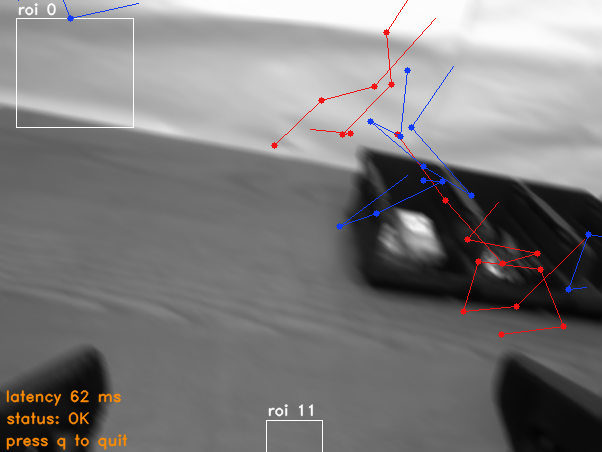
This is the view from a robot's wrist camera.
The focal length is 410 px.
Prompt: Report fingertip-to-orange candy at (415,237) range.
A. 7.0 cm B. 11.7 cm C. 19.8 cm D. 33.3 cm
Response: D

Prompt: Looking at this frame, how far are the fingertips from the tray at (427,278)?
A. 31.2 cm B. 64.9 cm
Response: A

